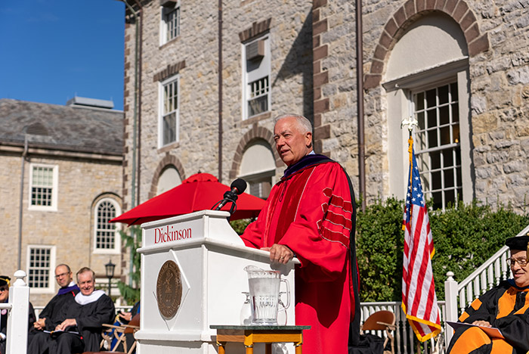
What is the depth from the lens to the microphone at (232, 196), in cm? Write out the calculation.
Opposite edges: (241, 178), (218, 210)
Physical size across the line of sight ≈ 22.8 cm
Size in pixels = sqrt((241 - 218)^2 + (210 - 178)^2) = 39 px
Focal length ≈ 730 px
Depth = focal length * physical size / size in pixels = 730 * 22.8 / 39 = 426.8 cm
